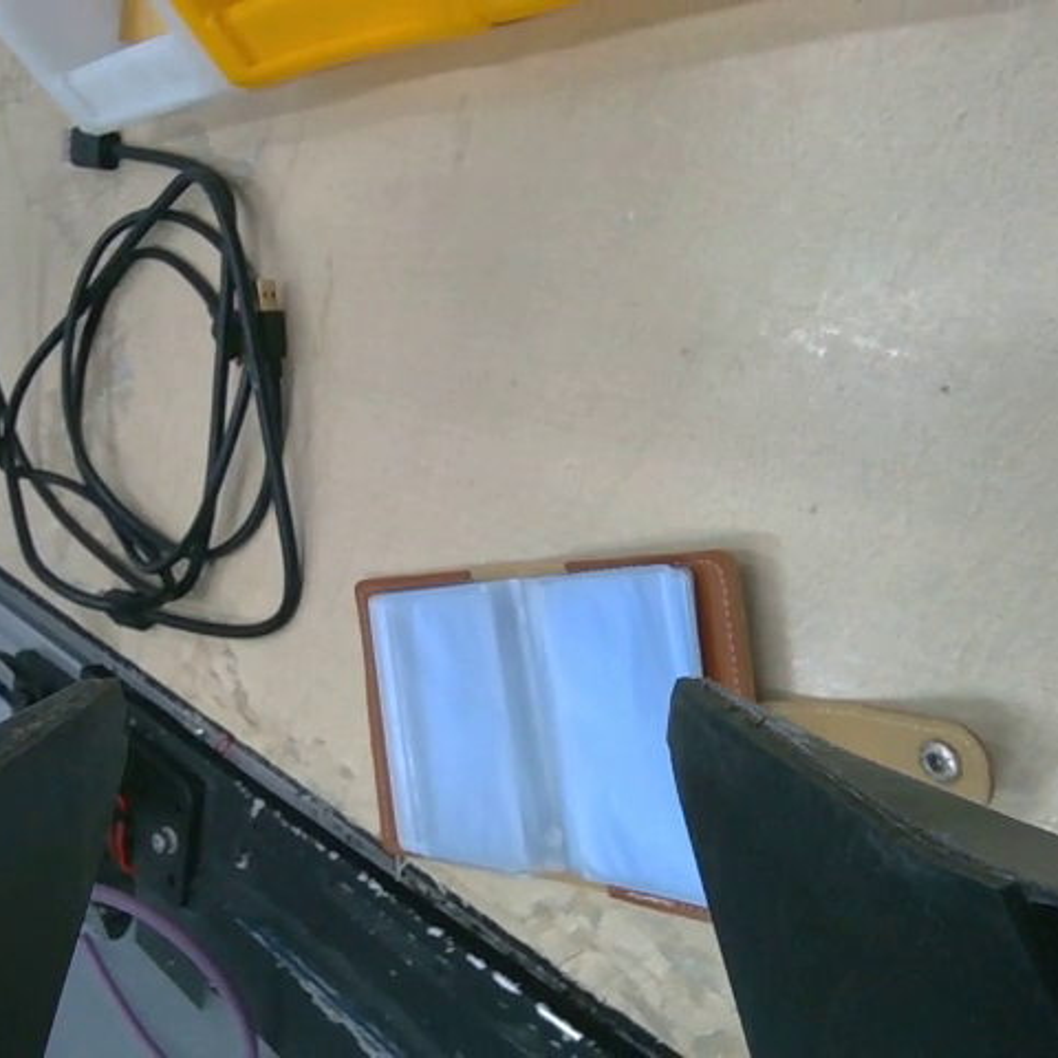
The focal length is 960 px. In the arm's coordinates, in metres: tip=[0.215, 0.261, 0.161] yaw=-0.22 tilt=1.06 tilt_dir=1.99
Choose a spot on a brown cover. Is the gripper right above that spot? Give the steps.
Brown cover: at (713, 567)
Where the gripper would land: (808, 626)
Error right in the picture ≈ -0.020 m
Error up in the picture ≈ 0.015 m
Picture right, in the arm's axes = (cos(yaw), sin(yaw)) = (cos(-0.22), sin(-0.22)) = (0.976, -0.218)
Picture up, in the arm's axes = (-sin(yaw), cos(yaw)) = (0.218, 0.976)
Move = error right × picture right + error up × picture up = -0.020 × (0.976, -0.218) + 0.015 × (0.218, 0.976) = (-0.016, 0.019) m
New position = tip + move = (0.215, 0.261) + (-0.016, 0.019) = (0.199, 0.280) m
Distance to move = √((-0.016)² + 0.019²) = 0.025 m
Lined up (within 0.02 m)? 0.025 ≥ 0.02, so no
